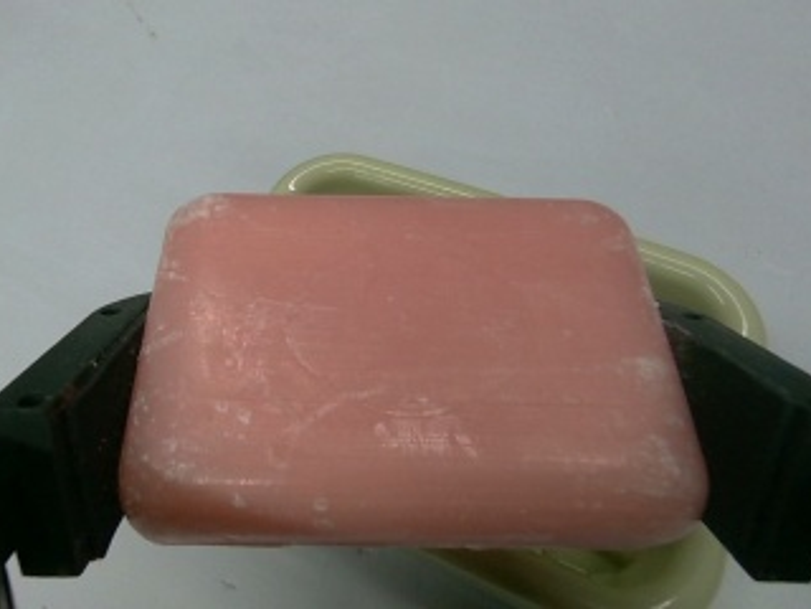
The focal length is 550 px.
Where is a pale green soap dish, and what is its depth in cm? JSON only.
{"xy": [665, 577], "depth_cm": 10.7}
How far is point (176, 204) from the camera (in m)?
0.193
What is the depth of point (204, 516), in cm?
6.3
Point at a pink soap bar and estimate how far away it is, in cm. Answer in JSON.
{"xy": [409, 389], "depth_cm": 6.9}
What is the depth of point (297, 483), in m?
0.063
